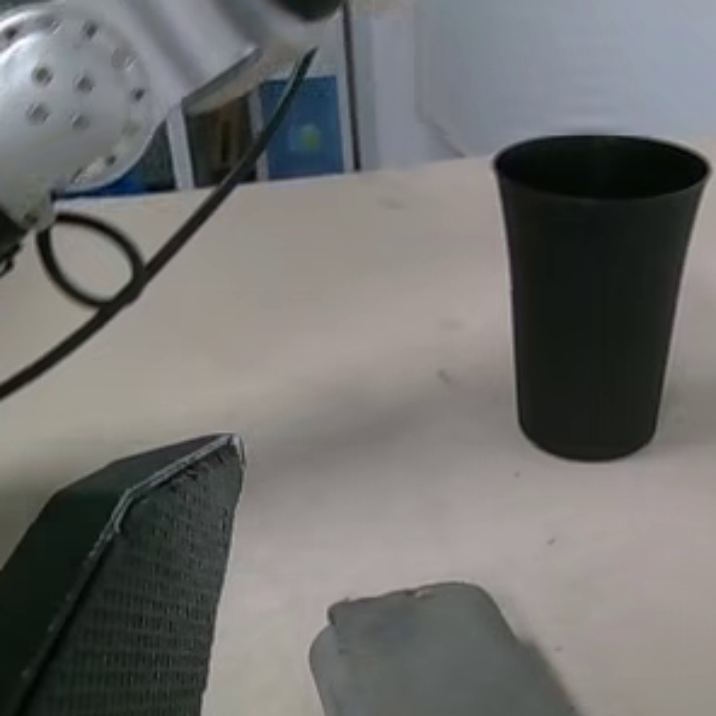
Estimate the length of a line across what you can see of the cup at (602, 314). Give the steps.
Physical size ≈ 12.6 cm
Opposite edges: (602, 136), (602, 460)
Size in pixels = 460 − 136 = 324 px
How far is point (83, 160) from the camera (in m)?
0.288
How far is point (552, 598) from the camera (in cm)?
30.8
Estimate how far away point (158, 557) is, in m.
0.078
